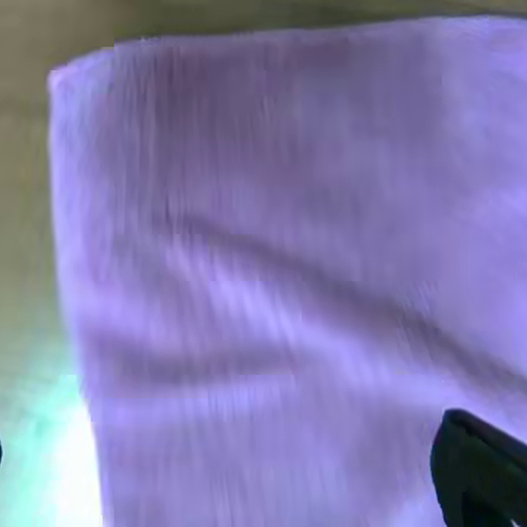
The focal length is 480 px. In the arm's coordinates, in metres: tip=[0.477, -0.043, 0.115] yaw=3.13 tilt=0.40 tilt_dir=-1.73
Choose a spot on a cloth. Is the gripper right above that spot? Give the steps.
Cloth: at (354, 264)
Where the gripper would land: (193, 319)
Offset right in the picture ≈ 0.075 m
Offset up in the picture ≈ 0.026 m
Picture right, in the arm's axes = (cos(yaw), sin(yaw)) = (cos(3.13), sin(3.13)) = (-1.000, 0.012)
Picture up, in the arm's axes = (-sin(yaw), cos(yaw)) = (-0.012, -1.000)
Move = offset right × picture right + offset up × picture up = 0.075 × (-1.000, 0.012) + 0.026 × (-0.012, -1.000) = (-0.075, -0.025) m
New position = tip + move = (0.477, -0.043) + (-0.075, -0.025) = (0.402, -0.068) m
Length of the move = √((-0.075)² + (-0.025)²) = 0.079 m
Lined up (within 0.02 m)? 0.079 ≥ 0.02, so no
